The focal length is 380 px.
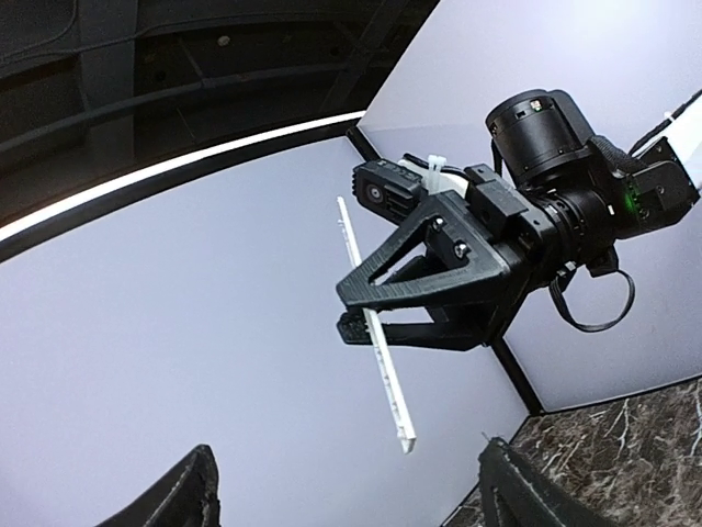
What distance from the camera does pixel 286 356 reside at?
722 mm

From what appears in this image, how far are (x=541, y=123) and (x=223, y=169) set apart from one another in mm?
752

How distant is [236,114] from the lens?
273.9 cm

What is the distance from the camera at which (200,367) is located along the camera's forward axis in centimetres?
64.3

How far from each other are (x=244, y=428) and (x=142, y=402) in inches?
7.57

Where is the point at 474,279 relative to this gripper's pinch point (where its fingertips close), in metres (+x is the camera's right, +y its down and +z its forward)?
(0.062, -0.047, 0.083)

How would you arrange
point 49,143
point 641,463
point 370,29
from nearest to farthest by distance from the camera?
1. point 641,463
2. point 49,143
3. point 370,29

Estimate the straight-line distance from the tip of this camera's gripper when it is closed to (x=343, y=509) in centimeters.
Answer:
68.3

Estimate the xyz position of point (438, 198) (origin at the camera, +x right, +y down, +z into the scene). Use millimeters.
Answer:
(55, -38, 209)

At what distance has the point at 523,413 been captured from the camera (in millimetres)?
899

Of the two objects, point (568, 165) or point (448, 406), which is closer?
point (568, 165)

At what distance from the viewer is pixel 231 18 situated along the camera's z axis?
202.5 cm

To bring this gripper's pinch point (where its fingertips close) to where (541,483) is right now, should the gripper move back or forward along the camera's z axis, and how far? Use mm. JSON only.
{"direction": "back", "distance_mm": 28}

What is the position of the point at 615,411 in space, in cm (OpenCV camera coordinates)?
(58.1, 30.9, 61.0)

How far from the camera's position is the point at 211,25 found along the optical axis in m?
1.973

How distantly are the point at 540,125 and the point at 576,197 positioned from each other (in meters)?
0.054

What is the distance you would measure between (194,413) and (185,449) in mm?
69

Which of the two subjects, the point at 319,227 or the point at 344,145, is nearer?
the point at 319,227

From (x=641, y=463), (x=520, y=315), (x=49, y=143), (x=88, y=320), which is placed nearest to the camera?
(x=641, y=463)

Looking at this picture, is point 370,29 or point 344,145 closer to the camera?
point 344,145

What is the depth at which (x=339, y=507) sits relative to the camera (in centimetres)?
62.8

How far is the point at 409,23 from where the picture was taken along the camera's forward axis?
109.93 inches

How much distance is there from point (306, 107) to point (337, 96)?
326 mm

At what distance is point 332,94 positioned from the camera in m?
3.172

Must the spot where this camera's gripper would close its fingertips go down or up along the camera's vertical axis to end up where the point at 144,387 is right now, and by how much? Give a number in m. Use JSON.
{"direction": "down", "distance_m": 0.163}

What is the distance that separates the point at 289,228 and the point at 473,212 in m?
0.671

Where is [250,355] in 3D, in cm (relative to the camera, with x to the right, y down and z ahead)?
(-17.4, 17.2, 69.3)
